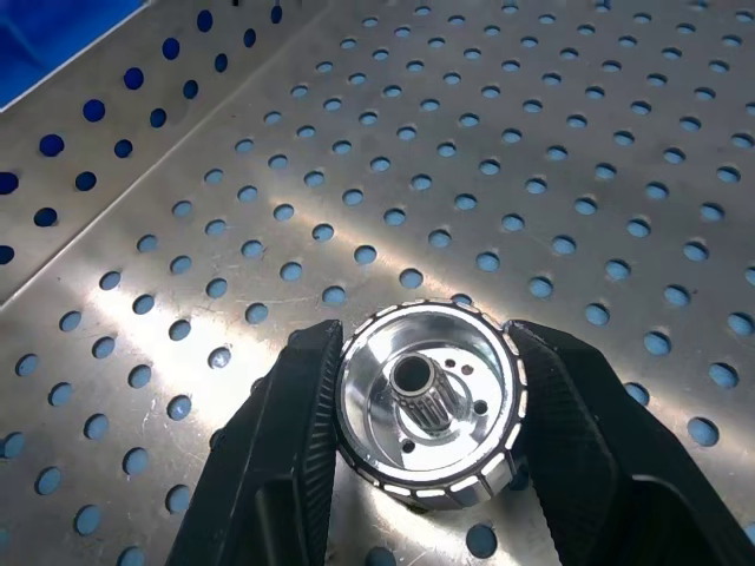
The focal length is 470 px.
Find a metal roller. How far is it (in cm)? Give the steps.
Pixel: (427, 401)
Endpoints: (413, 505), (446, 302)
Size in the image = √((446 - 413)² + (505 - 302)²) = 206 px
Real size ≈ 3.9 cm
Depth = focal length × real size / size in the image = 470 × 3.9 / 206 = 8.9 cm
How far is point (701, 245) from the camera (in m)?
0.135
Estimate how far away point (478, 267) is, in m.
0.138
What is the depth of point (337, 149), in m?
0.164
